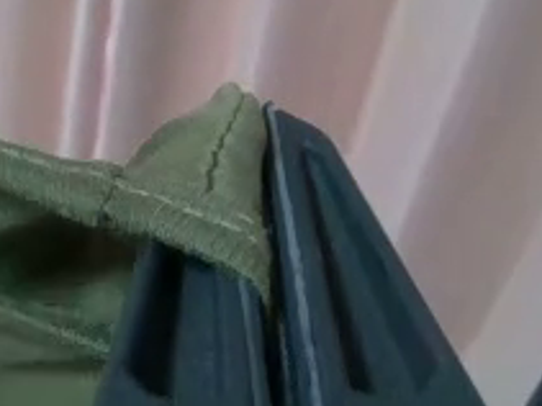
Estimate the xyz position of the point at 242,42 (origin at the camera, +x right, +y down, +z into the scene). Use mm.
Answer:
(-29, -160, 830)

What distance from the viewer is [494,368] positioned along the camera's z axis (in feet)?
2.86

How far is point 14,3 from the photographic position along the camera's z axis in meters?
0.90

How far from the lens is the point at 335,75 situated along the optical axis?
0.77m

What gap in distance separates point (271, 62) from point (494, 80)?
21.1 centimetres

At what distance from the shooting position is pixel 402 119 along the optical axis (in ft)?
2.56

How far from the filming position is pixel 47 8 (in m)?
0.90

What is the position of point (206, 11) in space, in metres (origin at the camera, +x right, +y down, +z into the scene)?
(-0.064, -0.189, 0.818)

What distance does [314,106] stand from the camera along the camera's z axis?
0.82m

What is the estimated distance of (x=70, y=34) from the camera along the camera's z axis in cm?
92.0

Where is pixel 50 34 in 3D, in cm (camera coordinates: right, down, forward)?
(-24.9, -19.0, 91.9)

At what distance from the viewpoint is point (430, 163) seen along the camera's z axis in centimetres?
79.1

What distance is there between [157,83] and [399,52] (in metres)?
0.27

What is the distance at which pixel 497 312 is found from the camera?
0.83 meters
